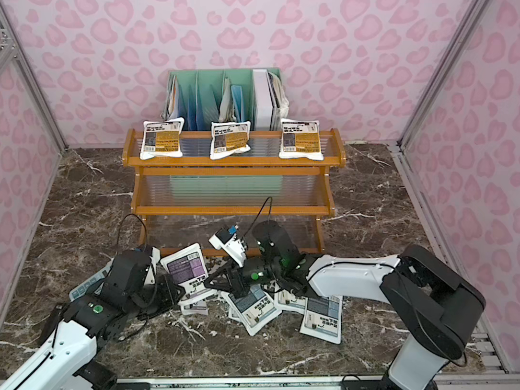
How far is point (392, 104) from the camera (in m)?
1.163
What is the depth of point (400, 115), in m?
1.198
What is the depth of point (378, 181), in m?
1.138
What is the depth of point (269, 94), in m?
0.987
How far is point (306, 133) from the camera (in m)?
0.821
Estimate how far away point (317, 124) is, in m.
0.846
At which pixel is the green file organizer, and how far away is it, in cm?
(259, 97), 97.6 cm
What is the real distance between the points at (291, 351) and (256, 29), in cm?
81.7
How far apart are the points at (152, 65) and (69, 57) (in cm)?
23.4
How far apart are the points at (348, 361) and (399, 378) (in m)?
0.186
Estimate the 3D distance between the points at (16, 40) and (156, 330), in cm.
83.2
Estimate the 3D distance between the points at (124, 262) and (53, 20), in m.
0.695
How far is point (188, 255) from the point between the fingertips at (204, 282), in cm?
7.4
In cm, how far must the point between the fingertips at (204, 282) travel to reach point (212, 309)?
10.6
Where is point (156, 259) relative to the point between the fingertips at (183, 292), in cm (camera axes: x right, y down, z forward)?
-5.7, -8.1, -3.6
